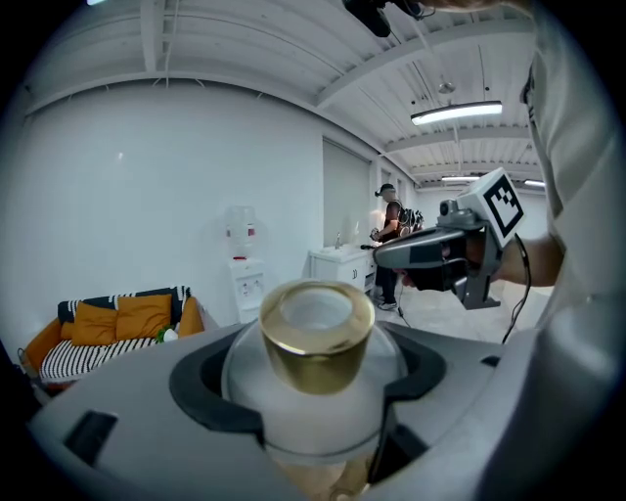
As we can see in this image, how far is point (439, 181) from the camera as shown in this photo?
4.144m

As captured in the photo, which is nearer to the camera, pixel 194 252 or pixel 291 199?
pixel 194 252

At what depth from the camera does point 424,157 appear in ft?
9.606

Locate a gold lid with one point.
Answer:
(316, 327)

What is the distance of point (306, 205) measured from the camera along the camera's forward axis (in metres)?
1.890

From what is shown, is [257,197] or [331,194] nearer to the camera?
[257,197]

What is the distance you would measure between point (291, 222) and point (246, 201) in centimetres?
59.0

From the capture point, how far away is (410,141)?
2274 mm

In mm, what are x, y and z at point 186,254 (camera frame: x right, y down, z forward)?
(-1189, 43, 1135)

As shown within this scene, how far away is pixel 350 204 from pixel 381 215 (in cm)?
103.9

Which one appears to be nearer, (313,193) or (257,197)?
(257,197)

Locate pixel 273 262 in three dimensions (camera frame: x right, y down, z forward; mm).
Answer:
(-473, 147, 1707)

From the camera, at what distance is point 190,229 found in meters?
1.134

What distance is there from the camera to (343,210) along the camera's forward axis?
99.14 inches

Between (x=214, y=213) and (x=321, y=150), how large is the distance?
5.516ft

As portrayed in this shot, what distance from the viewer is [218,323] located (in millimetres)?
1378

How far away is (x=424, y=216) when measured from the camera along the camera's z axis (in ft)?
15.587

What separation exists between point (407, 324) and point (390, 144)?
3441 mm
